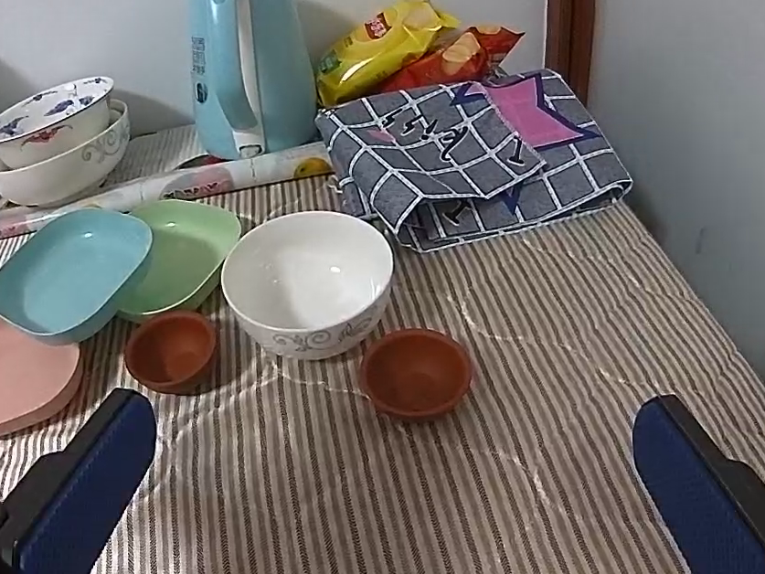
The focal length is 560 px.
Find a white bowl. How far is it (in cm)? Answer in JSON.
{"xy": [304, 282], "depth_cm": 44.1}
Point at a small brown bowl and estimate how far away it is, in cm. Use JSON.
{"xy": [417, 373], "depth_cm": 38.2}
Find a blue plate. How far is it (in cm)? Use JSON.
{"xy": [61, 287], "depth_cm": 42.6}
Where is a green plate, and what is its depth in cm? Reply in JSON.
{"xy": [193, 237], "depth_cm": 52.1}
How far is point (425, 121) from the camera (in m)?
0.557
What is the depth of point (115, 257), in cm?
43.9
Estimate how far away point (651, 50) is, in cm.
60.7
